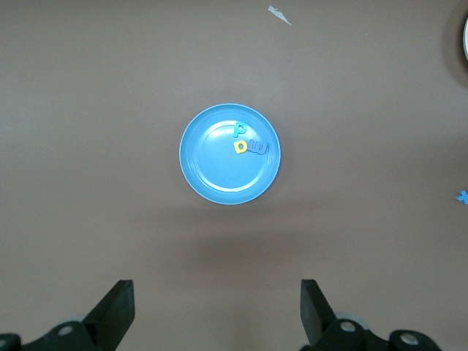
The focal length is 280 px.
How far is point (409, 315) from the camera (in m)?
0.609
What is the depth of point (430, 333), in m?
0.613
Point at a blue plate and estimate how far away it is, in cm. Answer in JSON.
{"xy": [229, 151], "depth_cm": 56.9}
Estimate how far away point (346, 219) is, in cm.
58.6
